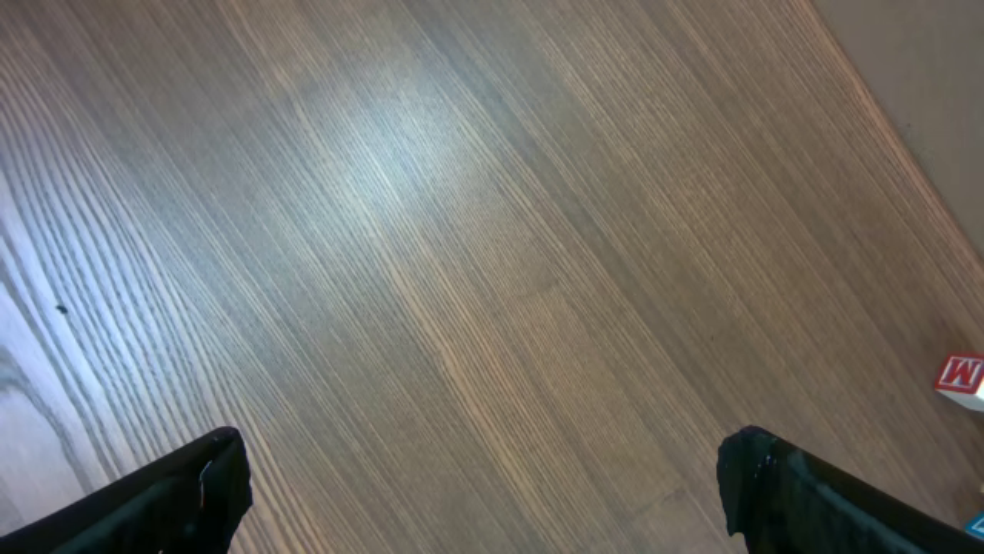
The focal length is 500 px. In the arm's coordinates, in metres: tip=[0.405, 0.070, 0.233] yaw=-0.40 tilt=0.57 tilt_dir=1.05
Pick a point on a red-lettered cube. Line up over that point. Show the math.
Red-lettered cube: at (958, 368)
Going straight down, the gripper lands at: (463, 365)
Offset right in the image ≈ 0.345 m
Offset up in the image ≈ 0.000 m
Image right, in the arm's axes = (cos(yaw), sin(yaw)) = (cos(-0.40), sin(-0.40)) = (0.921, -0.389)
Image up, in the arm's axes = (-sin(yaw), cos(yaw)) = (0.389, 0.921)
Move = offset right × image right + offset up × image up = 0.345 × (0.921, -0.389) + 0.000 × (0.389, 0.921) = (0.318, -0.134) m
Target = tip + move = (0.405, 0.070) + (0.318, -0.134) = (0.723, -0.064) m
Length of the move = √(0.318² + (-0.134)²) = 0.345 m
Lined up before the move (within 0.02 m)? 0.345 ≥ 0.02, so no
